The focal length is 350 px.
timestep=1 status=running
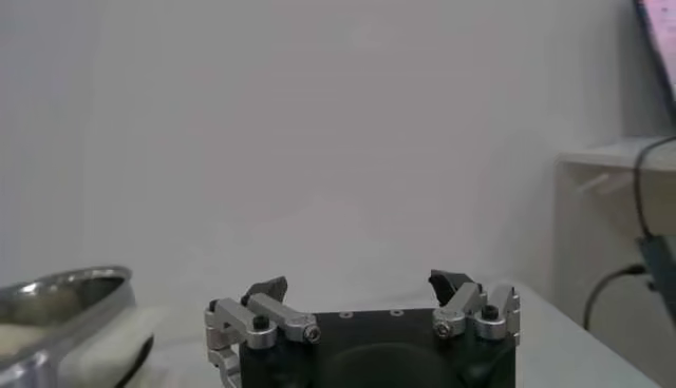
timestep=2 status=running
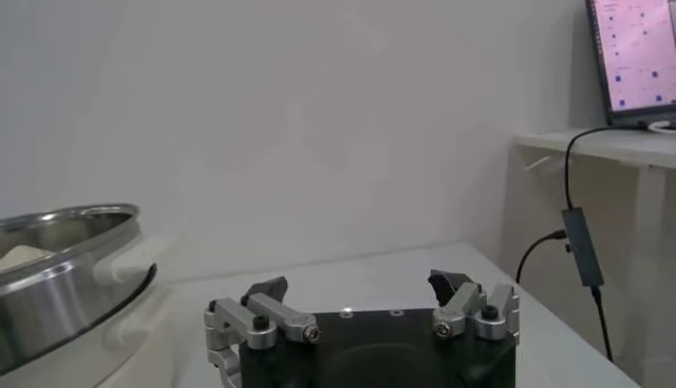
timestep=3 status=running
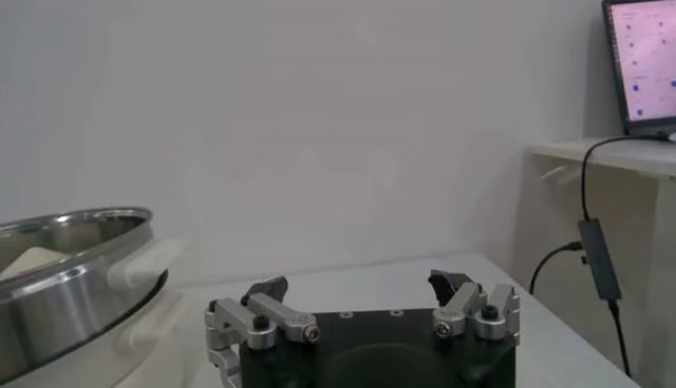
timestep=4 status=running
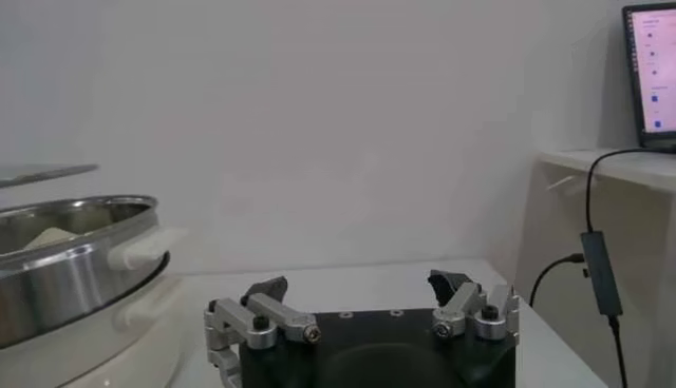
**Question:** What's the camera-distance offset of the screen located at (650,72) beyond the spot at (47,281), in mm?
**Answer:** 328mm more distance.

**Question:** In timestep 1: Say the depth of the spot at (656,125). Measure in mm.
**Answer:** I'd estimate 645mm.

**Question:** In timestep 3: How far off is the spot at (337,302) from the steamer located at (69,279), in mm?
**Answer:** Around 409mm, point to point.

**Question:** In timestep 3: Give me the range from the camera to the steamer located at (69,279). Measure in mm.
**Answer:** That's 294mm.

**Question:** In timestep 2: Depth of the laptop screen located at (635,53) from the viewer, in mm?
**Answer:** About 670mm.

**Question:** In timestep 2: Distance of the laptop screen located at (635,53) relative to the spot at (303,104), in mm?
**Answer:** About 652mm apart.

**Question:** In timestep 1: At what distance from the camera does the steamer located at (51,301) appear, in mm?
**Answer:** Maybe 414mm.

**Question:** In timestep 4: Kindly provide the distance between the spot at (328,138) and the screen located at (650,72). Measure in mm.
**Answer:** It comes to 612mm.

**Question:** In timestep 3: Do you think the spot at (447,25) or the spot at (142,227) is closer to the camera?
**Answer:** Closer: the spot at (142,227)

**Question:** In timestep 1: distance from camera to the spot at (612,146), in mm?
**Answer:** The camera is 608mm from the spot at (612,146).

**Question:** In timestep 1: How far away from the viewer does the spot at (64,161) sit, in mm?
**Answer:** Depth: 592mm.

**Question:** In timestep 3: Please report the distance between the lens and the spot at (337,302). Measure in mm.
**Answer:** Close to 616mm.

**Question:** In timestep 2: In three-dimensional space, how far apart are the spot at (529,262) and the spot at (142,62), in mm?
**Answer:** Around 895mm, point to point.

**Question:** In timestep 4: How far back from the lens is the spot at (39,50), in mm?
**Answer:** Roughly 643mm from the viewpoint.

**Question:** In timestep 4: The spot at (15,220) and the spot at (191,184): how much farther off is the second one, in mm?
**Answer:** 243mm, approximately.

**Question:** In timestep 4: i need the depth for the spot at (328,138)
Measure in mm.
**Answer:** Somewhere near 703mm.

